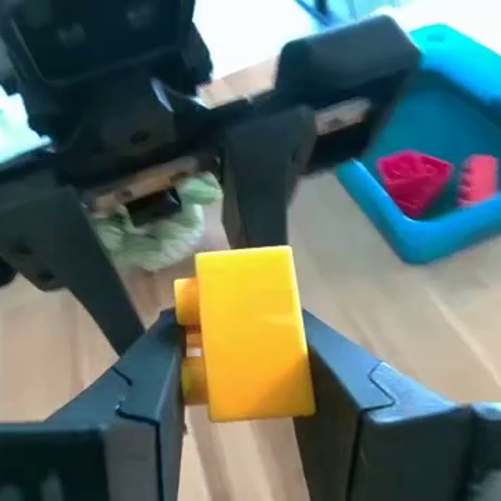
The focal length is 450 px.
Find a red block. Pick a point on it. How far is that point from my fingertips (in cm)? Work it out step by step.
Where the fingertips would meet: pixel (232, 329), depth ≈ 10.9 cm
Red block: pixel (479, 183), depth ≈ 38.8 cm
Ahead = object depth - fingertip depth = 38.8 - 10.9 = 27.9 cm
Right of the fingertips ≈ 24.2 cm
Down from the fingertips ≈ -7.9 cm
Total distance = sqrt(ahead^2 + right^2 + down^2) = sqrt(27.9^2 + 24.2^2 + (-7.9)^2) = 37.8 cm
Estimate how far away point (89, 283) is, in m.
0.145
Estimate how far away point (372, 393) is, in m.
0.066
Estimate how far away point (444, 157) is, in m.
0.455
